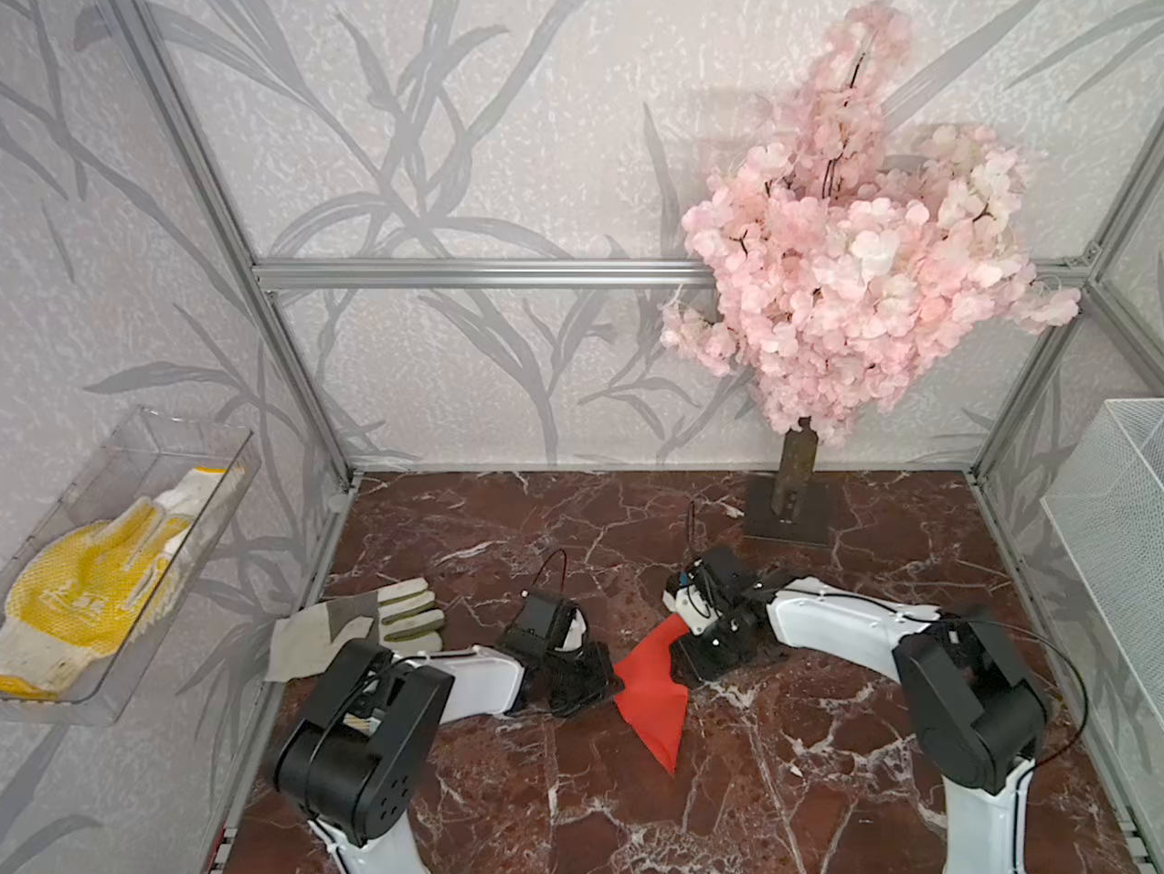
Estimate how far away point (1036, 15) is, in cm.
75.6
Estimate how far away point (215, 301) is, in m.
0.912
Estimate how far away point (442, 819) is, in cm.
84.6
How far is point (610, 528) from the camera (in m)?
1.148
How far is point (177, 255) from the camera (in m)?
0.839
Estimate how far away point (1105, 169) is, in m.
0.878
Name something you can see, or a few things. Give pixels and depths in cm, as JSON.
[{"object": "horizontal aluminium back bar", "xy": [277, 275], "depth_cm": 95.4}, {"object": "pink cherry blossom tree", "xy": [849, 268], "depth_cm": 61.0}]
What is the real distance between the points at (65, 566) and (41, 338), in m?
0.221
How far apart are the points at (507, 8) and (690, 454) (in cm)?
72.2
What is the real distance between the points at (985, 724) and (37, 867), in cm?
86.9
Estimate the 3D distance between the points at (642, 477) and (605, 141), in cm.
54.8
